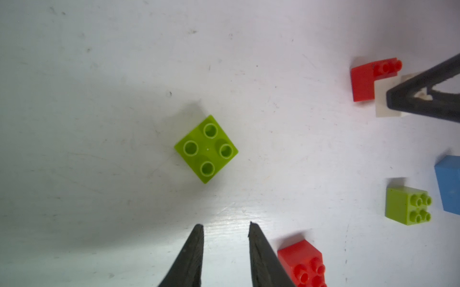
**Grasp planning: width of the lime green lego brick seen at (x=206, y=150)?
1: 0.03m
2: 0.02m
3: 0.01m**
1

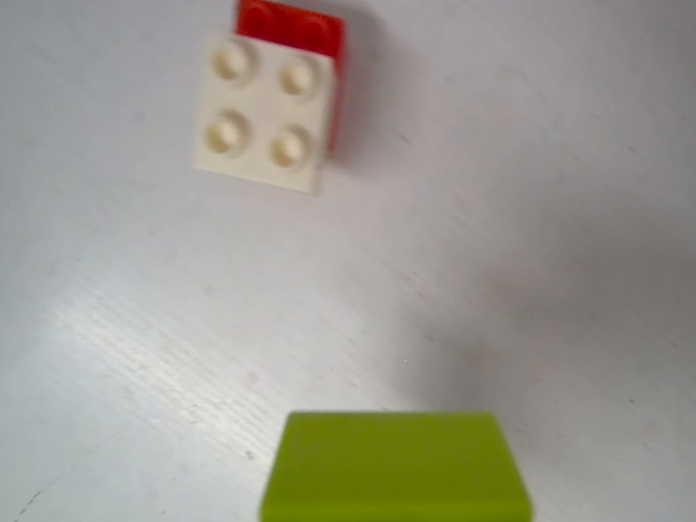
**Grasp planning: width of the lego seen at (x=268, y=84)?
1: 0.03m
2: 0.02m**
1

